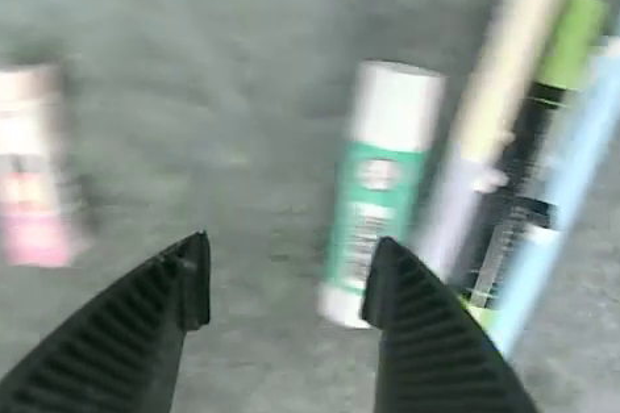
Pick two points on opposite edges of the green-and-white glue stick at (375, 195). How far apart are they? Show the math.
Actual span ~ 2.4 cm
Edge pixels: (337, 188), (413, 203)
Apparent span = sqrt((413 - 337)**2 + (203 - 188)**2) = 77 px
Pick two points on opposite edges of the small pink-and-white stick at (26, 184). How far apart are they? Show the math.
Actual span ~ 6.0 cm
Edge pixels: (10, 68), (38, 266)
Apparent span = sqrt((38 - 10)**2 + (266 - 68)**2) = 200 px
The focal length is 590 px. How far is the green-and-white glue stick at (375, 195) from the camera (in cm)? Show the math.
Distance from the camera = focal length * actual span / apparent span = 590 * 2.4 / 77 = 18.4 cm
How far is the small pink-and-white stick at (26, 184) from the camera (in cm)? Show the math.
Distance from the camera = focal length * actual span / apparent span = 590 * 6.0 / 200 = 17.7 cm
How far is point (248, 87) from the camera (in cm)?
18.0
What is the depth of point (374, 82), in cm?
17.1
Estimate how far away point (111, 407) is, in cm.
8.5
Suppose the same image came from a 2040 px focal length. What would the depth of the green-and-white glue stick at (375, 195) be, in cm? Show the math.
Distance from the camera = focal length * actual span / apparent span = 2040 * 2.4 / 77 = 63.6 cm
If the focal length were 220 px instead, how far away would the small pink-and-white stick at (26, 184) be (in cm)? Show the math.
Distance from the camera = focal length * actual span / apparent span = 220 * 6.0 / 200 = 6.6 cm
